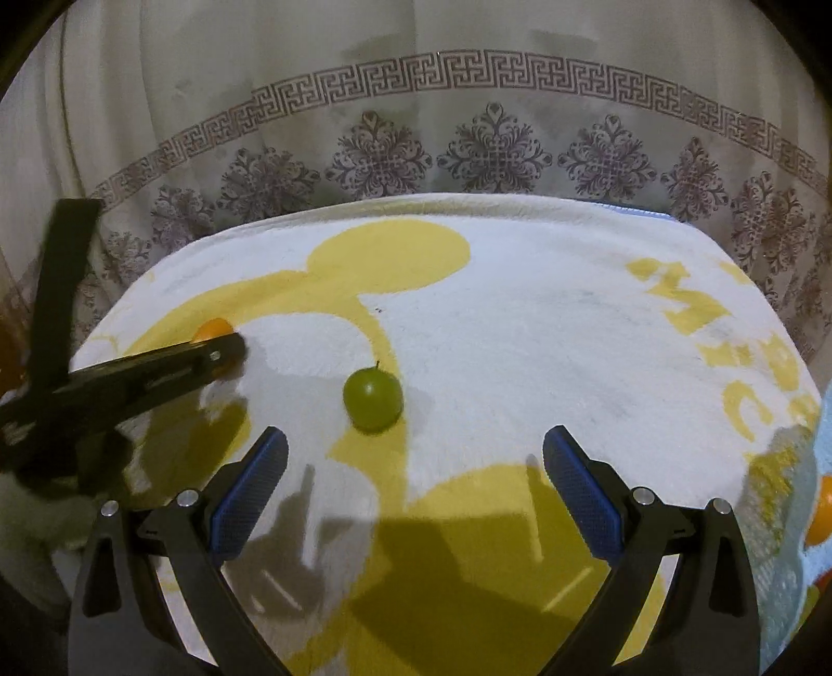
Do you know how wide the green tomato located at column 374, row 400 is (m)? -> approximately 0.028 meters
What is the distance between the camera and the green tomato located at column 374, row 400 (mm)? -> approximately 146 millimeters
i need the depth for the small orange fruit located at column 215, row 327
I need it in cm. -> approximately 19.2 centimeters
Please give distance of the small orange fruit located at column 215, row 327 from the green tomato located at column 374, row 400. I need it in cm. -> approximately 13.4 centimeters
